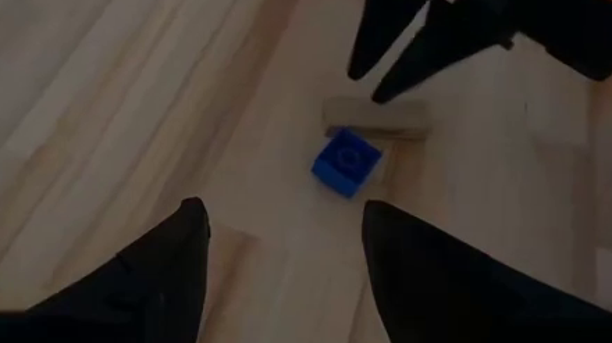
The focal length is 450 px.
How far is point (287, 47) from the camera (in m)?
0.363
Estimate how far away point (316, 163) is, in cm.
29.3
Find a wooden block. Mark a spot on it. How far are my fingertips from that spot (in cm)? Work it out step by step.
Where the fingertips would meet: at (292, 226), depth ~ 11.0 cm
Wooden block: at (394, 121), depth ~ 33.2 cm
Ahead = object depth - fingertip depth = 33.2 - 11.0 = 22.2 cm
Right of the fingertips ~ 9.6 cm
Down from the fingertips ~ -3.8 cm
Total distance = sqrt(ahead**2 + right**2 + down**2) = sqrt(22.2**2 + 9.6**2 + (-3.8)**2) = 24.5 cm
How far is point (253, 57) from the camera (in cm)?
35.6
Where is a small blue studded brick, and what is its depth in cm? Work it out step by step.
Location: (348, 159)
Edge pixels: (328, 186), (363, 139)
Apparent size = sqrt((363 - 328)**2 + (186 - 139)**2) = 59 px
Physical size ~ 3.9 cm
Distance from the camera = focal length * physical size / apparent size = 450 * 3.9 / 59 = 29.7 cm
